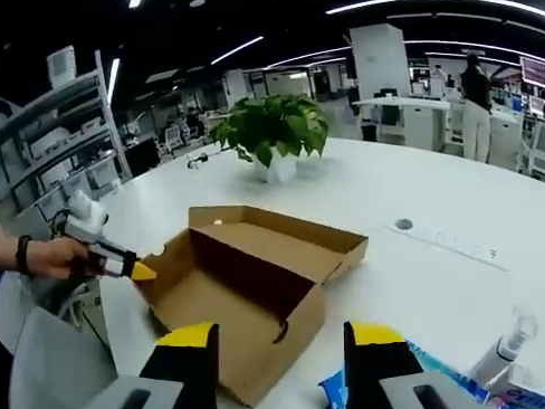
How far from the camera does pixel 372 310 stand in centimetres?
29.4

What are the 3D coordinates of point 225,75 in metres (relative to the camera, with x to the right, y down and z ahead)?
(-1.340, -3.629, 5.809)

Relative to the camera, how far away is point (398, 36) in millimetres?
3671

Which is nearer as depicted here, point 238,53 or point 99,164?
point 99,164

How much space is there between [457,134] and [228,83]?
571.6cm

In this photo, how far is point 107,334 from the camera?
1.061ft

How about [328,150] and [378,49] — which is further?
[378,49]

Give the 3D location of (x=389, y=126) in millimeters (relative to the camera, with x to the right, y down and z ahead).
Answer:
(2151, -1487, 3849)

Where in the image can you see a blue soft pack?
(464, 382)

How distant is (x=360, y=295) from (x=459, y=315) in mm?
165

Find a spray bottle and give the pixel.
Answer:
(505, 349)

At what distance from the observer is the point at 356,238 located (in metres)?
0.36

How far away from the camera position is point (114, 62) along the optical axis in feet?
9.91

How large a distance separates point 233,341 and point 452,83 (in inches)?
240.94

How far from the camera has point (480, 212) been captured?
1.331 feet

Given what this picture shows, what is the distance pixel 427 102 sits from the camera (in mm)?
2523

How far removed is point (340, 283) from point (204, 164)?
1072 mm

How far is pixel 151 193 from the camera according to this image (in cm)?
104.7

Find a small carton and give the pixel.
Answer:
(534,405)

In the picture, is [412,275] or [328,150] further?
[328,150]
